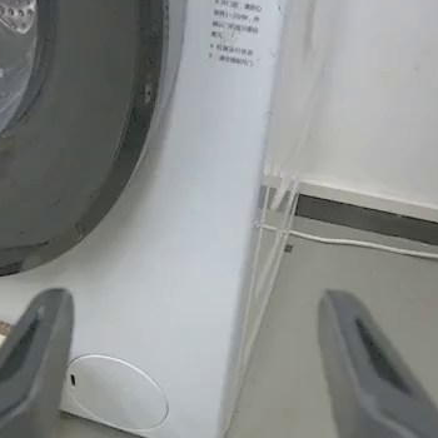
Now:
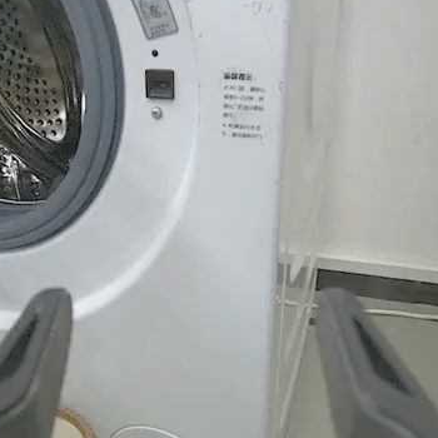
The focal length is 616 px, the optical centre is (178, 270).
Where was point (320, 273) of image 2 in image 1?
[302, 199]
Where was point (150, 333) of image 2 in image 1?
[117, 264]
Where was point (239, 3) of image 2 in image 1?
out of view
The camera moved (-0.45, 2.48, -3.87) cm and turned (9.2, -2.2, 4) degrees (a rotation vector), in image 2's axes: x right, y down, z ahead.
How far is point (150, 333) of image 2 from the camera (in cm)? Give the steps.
Same point in image 1: (117, 264)
Lens distortion: small
With the camera's turn undone = (117, 264) rotated by (-9.2, 2.2, -4) degrees = (143, 367)
Parallax in y = 367 - 333 = 34 px
Pixels from centre = 367 - 270 = 97 px
Depth = (focal length * move down - pixels from centre * move ahead) / parallax = (616 * 2.48 - 97 * (-3.87)) / 34 = (1527.68 - (-375.39)) / 34 = 1903.07 / 34 = 56.0 cm
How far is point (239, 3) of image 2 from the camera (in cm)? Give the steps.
Same point in image 1: out of view, so can't triangulate
Depth by eye ~ 39.8 cm
